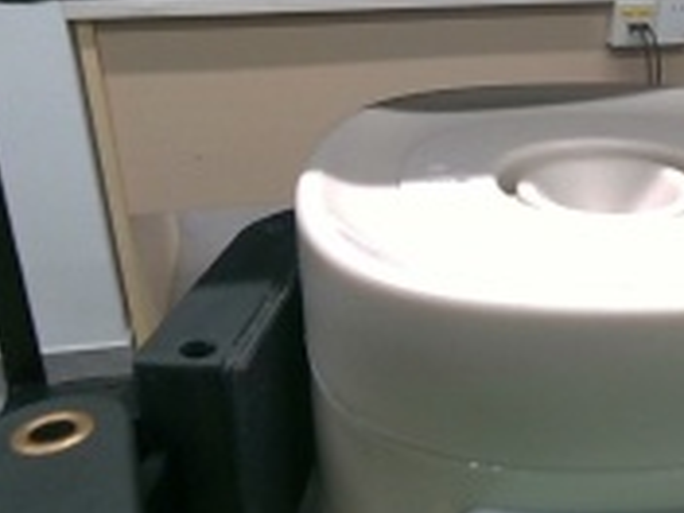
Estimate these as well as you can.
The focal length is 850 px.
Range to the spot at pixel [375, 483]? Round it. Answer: Close to 7 cm.
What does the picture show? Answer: A close-up of a glossy, pale rounded container with a round recess on top, beside a dark gripper part, with a beige panel behind.
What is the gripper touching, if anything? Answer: Apparently a pale rounded container
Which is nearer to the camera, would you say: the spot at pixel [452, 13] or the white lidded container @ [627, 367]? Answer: The white lidded container @ [627, 367] is closest.
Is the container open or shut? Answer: It looks shut
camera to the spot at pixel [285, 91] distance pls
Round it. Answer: The camera is 153 cm from the spot at pixel [285, 91].
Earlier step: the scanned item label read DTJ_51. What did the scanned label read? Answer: DTJ_51
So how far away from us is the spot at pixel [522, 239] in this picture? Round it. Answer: It's about 7 cm away.
